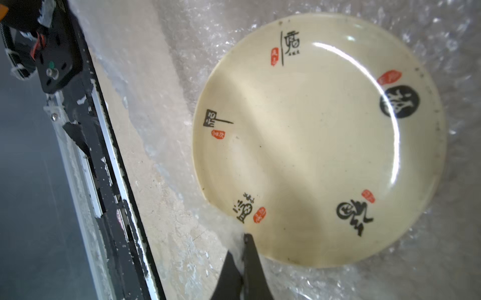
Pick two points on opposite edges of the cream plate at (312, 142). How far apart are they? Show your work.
Real size ≈ 15.8 cm
Edges: (232, 48), (410, 227)
Size in the image = √((410 − 232)² + (227 − 48)²) = 252 px
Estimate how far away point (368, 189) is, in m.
0.110
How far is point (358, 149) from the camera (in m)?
0.111
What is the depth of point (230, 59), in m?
0.126
